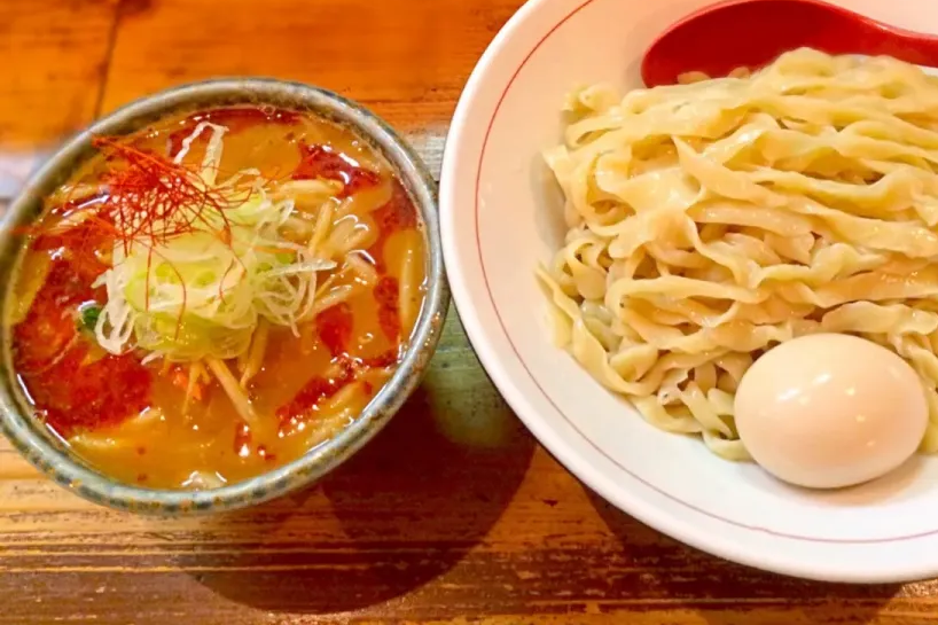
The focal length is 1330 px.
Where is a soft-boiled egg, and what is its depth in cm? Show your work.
Position in the image: (830, 411)
Edge pixels: (734, 411), (927, 411)
Apparent size = 927 - 734 = 193 px
Real size ~ 5.5 cm
Depth = focal length * real size / apparent size = 1330 * 5.5 / 193 = 37.9 cm
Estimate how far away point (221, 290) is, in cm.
41.0
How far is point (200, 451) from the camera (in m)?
0.404
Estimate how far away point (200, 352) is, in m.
0.412
